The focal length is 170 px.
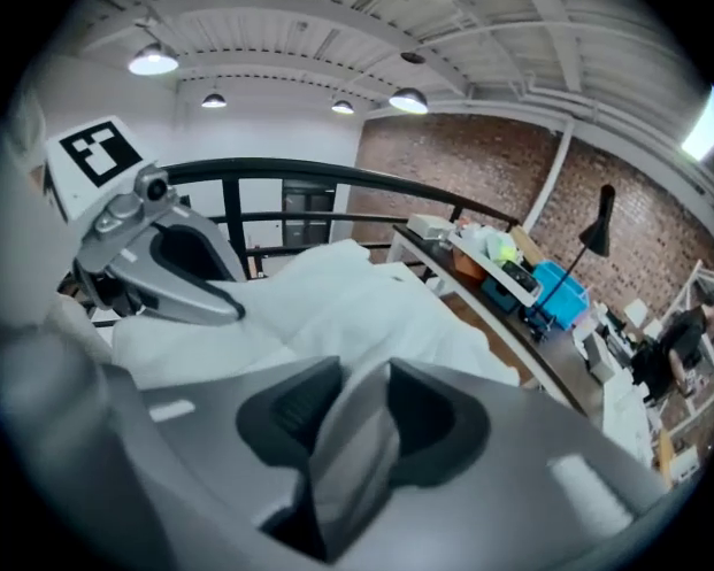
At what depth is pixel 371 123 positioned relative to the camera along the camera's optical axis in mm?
4001

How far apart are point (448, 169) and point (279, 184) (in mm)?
4776

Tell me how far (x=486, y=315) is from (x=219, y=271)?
0.69 meters

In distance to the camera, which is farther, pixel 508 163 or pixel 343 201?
pixel 343 201

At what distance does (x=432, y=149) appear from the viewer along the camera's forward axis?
2.62 m

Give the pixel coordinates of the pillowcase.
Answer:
(351, 430)

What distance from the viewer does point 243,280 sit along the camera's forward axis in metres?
0.13

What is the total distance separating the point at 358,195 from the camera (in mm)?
5360

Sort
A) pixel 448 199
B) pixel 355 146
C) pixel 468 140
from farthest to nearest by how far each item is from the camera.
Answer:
pixel 355 146 > pixel 468 140 > pixel 448 199

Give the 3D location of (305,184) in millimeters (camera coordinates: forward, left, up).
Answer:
(5317, 1823, 3494)

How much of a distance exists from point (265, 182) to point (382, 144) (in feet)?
11.88

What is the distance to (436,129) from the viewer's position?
2400 mm

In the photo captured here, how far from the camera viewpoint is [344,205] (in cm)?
625.0

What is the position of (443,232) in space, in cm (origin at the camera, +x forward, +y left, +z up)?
(80.1, -44.2, 26.9)

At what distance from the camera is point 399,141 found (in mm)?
3302

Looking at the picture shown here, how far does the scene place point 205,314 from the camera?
3.87 inches

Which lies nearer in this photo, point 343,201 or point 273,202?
point 273,202

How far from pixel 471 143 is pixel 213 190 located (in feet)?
20.24
